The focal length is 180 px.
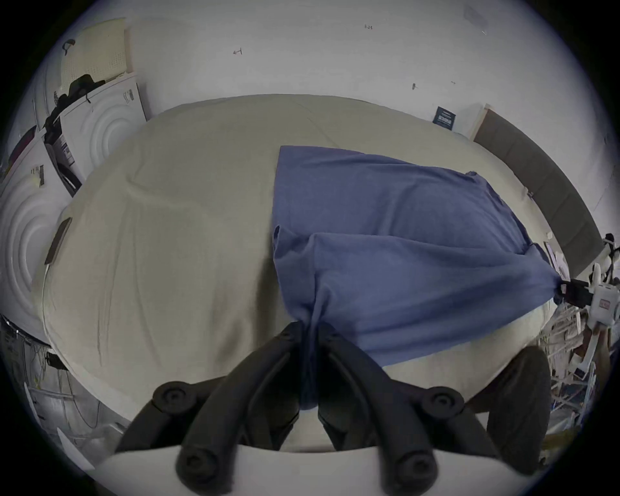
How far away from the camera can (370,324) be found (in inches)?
5.86

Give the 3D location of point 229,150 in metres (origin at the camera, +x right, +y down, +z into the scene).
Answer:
(-0.154, -0.186, 0.294)

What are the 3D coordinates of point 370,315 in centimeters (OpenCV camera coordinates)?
(5.3, 6.0, 15.2)

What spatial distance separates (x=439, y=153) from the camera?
42.0 centimetres

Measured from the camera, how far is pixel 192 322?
13.8 centimetres

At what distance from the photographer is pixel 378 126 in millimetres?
462

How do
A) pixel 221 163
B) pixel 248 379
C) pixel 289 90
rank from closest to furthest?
pixel 248 379, pixel 221 163, pixel 289 90

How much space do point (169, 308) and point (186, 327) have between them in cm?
2.9

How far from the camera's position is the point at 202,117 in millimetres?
448

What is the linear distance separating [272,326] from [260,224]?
11.2 centimetres

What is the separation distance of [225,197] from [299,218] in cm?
10.8

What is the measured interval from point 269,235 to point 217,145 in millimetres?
272

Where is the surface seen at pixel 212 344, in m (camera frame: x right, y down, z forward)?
(-0.086, 0.083, 0.132)

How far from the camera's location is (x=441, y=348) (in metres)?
0.141

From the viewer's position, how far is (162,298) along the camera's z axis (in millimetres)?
144

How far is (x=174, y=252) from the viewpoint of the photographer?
17.4 cm

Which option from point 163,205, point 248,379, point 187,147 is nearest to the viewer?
point 248,379

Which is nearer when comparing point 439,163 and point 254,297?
point 254,297

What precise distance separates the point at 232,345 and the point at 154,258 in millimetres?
142

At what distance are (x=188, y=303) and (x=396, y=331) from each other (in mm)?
199

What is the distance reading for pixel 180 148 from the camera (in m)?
0.309

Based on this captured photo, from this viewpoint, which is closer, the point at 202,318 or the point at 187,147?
the point at 202,318

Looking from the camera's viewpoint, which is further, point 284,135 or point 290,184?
point 284,135
